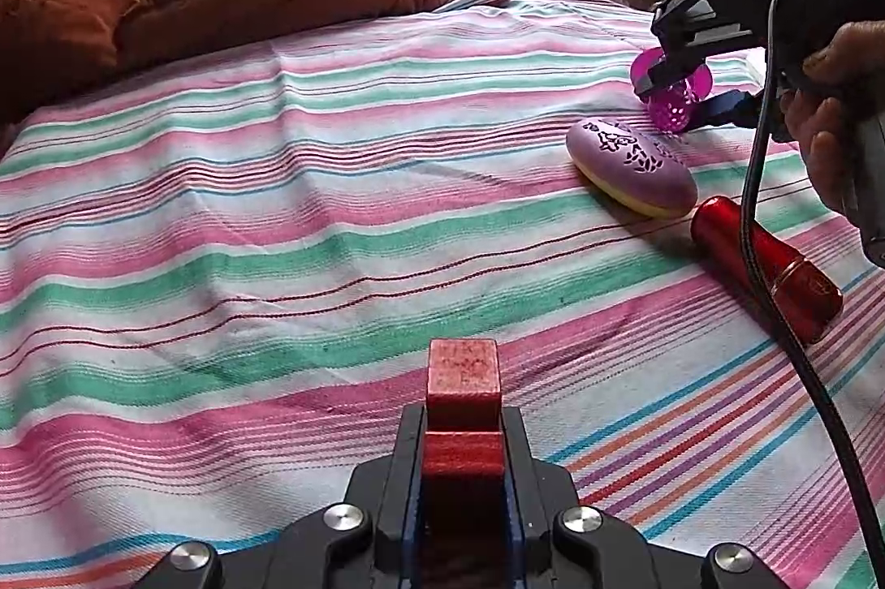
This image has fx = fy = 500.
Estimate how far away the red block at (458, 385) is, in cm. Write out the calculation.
True size ≈ 1.7 cm
Edges: (426, 385), (500, 385)
Size in the image = 500 − 426 = 74 px
Depth = focal length × true size / size in the image = 500 × 1.7 / 74 = 11.5 cm
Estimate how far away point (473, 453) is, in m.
0.097
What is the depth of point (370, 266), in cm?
16.9
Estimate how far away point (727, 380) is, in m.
0.143
